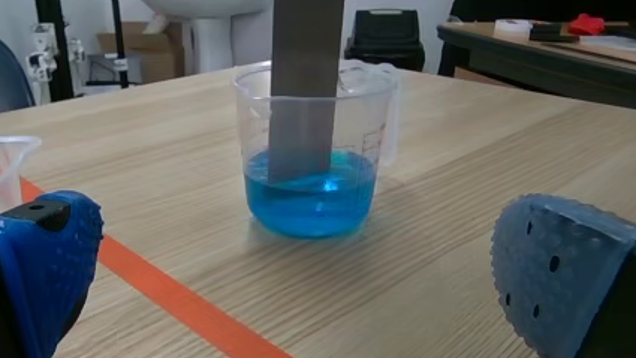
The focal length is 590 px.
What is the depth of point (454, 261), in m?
0.32
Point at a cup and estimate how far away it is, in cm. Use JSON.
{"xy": [315, 150], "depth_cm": 31.5}
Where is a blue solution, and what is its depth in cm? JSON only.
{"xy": [328, 202], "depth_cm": 33.1}
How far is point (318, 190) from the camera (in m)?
0.33
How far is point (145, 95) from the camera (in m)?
0.68
